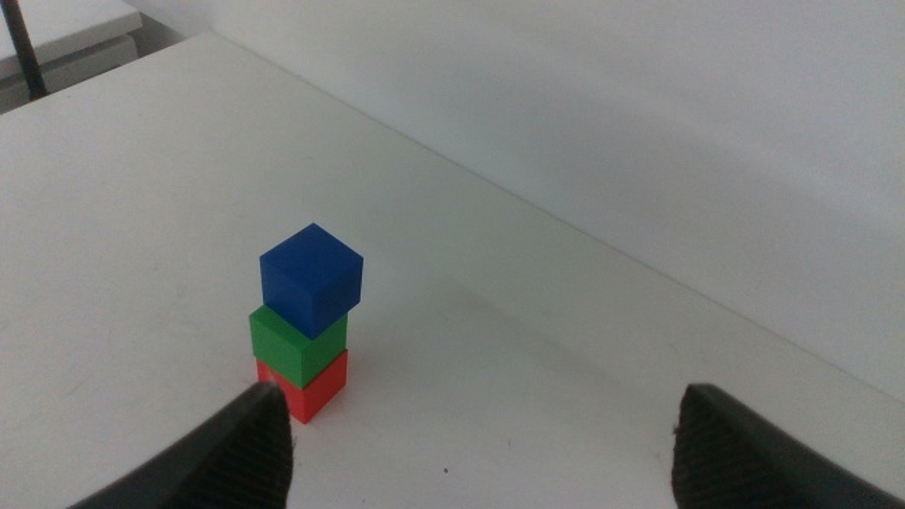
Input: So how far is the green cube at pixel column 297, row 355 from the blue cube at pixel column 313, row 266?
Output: 66 millimetres
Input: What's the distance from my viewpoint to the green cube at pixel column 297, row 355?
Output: 454 millimetres
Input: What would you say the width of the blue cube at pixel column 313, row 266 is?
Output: 70 millimetres
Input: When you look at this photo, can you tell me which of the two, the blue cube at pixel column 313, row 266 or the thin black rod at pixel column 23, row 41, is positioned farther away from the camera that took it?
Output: The thin black rod
